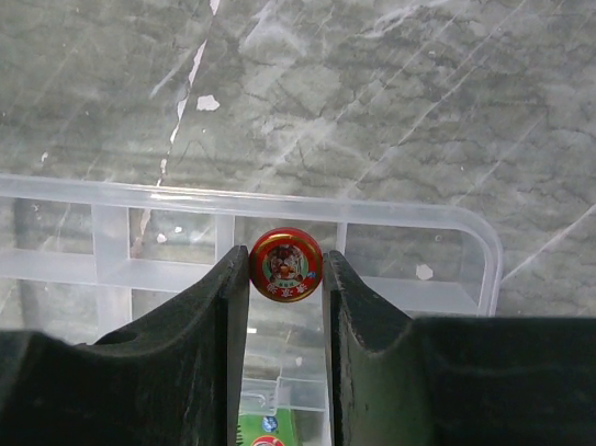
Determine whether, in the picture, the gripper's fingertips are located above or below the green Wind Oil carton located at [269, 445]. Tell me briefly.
The gripper's fingertips appear above the green Wind Oil carton located at [269, 445] in the picture.
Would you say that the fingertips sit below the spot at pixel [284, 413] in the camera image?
No.
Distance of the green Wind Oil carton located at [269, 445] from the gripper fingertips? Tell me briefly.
About 8.7cm straight-line.
